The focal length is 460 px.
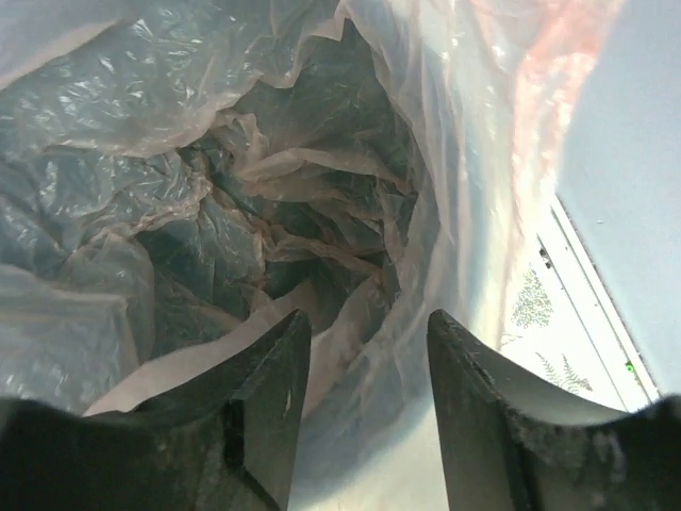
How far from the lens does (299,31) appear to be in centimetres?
21.6

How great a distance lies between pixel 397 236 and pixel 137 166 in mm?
157

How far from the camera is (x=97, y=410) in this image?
0.698ft

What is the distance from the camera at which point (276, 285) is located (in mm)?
326

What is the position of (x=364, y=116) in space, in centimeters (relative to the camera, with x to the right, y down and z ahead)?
(1.4, -7.7, 25.7)

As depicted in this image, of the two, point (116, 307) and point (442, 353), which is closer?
point (442, 353)

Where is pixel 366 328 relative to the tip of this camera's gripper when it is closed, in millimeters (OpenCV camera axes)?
(6, 20, 103)

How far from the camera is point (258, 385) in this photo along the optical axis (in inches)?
3.31

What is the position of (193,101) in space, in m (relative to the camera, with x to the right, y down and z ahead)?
(-0.074, -0.078, 0.239)

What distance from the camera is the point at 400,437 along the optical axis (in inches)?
6.99

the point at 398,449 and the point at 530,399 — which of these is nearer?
the point at 530,399

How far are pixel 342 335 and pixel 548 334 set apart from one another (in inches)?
11.40

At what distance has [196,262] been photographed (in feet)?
1.047

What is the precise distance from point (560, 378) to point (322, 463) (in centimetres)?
34.2

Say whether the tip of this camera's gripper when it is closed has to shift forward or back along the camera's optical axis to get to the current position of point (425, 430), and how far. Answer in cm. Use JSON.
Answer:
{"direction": "forward", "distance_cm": 2.7}

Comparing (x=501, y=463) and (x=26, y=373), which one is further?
(x=26, y=373)

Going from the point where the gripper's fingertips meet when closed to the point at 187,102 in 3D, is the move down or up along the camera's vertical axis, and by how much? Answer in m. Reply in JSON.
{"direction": "up", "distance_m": 0.098}

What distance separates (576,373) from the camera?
1.452 ft

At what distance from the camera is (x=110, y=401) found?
214mm

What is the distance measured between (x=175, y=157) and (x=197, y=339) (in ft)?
0.386

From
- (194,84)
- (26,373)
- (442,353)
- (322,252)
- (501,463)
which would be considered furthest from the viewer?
(322,252)

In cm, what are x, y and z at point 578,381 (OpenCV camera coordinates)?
(23.8, 12.6, 44.2)

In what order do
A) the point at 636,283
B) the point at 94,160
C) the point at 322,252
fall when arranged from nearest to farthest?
the point at 94,160
the point at 322,252
the point at 636,283

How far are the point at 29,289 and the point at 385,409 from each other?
0.603 feet

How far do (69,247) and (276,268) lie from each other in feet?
0.402

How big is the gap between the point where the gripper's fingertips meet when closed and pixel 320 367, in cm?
9.3

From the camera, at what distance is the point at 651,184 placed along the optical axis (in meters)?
0.332
